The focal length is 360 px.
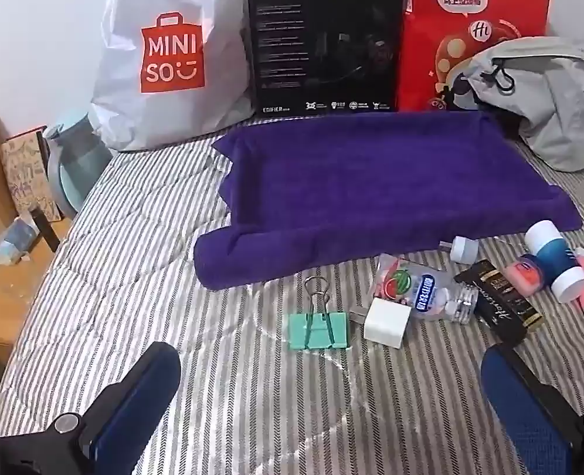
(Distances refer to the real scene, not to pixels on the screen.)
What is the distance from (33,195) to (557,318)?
0.936m

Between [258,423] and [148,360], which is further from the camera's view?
[258,423]

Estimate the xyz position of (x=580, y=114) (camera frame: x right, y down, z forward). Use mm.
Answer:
(361, -161, 329)

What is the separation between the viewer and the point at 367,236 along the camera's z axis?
0.296 meters

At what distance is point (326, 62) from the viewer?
18.22 inches

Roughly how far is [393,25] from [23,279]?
0.771 m

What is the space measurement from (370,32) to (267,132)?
0.201 metres

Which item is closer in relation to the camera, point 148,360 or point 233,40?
point 148,360

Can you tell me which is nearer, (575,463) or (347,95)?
(575,463)

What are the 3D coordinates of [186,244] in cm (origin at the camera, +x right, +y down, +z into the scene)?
(-10.6, 0.7, 35.0)

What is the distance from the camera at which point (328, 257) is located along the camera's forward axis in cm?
30.4

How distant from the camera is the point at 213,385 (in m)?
0.239

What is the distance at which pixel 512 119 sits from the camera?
43.4 cm

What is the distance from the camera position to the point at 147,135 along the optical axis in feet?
1.537

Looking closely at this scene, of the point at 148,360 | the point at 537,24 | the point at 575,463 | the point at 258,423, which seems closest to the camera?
the point at 575,463

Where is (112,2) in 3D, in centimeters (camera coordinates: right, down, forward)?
(-25.1, -31.0, 36.4)

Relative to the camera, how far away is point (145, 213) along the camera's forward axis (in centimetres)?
39.2

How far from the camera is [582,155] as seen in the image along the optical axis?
1.177 feet

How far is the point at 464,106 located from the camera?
0.468m

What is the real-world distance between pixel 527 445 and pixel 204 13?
1.579ft

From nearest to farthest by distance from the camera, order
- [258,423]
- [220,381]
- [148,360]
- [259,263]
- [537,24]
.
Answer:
[148,360]
[258,423]
[220,381]
[259,263]
[537,24]

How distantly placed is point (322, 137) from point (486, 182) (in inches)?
8.24

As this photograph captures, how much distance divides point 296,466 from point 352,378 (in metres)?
0.073
